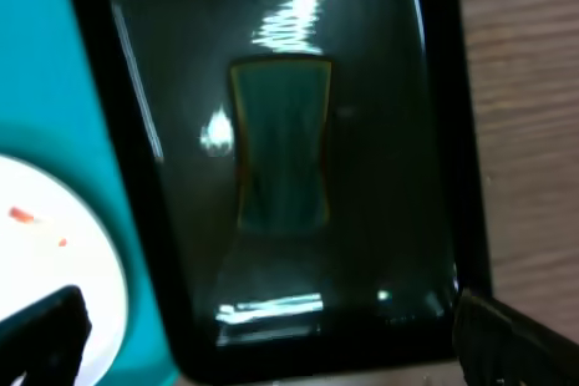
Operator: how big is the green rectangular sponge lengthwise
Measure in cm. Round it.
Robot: 11
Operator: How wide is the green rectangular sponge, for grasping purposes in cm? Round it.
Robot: 5
